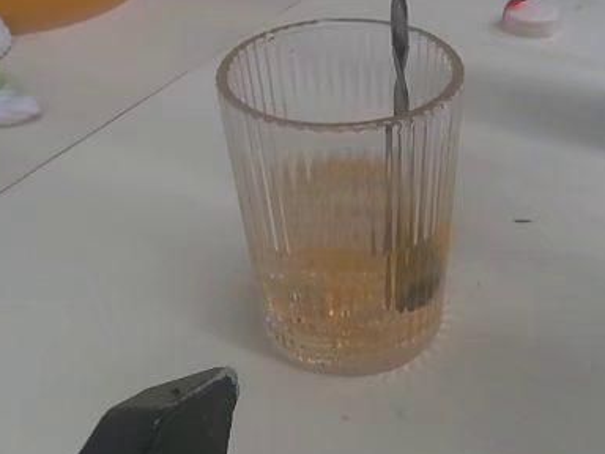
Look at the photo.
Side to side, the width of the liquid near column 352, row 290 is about 0.06 meters.
